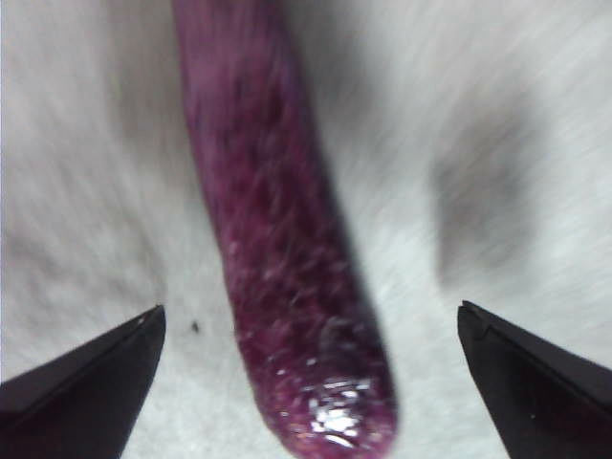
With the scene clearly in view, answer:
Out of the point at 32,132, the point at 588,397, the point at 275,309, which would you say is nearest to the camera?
the point at 588,397

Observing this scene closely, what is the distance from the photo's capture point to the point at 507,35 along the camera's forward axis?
130 millimetres

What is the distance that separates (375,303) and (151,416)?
3.27 inches

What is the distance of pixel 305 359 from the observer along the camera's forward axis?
0.104m

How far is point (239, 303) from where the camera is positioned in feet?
0.354

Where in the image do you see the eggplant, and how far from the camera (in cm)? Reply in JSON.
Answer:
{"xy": [276, 249], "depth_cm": 10.2}

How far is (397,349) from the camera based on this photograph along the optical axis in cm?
14.5

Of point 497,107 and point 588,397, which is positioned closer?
point 588,397

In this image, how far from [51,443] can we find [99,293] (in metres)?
0.061

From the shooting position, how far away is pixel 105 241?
0.439ft

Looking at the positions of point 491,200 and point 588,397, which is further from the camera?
point 491,200

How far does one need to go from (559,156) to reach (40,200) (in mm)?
159

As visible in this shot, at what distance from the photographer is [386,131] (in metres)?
0.133

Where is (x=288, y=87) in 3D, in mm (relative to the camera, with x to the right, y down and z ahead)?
(-6, -34, 102)

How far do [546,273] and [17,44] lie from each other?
17.5cm

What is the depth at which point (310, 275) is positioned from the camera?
0.340 feet

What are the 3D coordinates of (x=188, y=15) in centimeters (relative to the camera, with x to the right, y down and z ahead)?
(-2.8, -4.9, 10.0)

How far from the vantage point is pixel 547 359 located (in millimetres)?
94
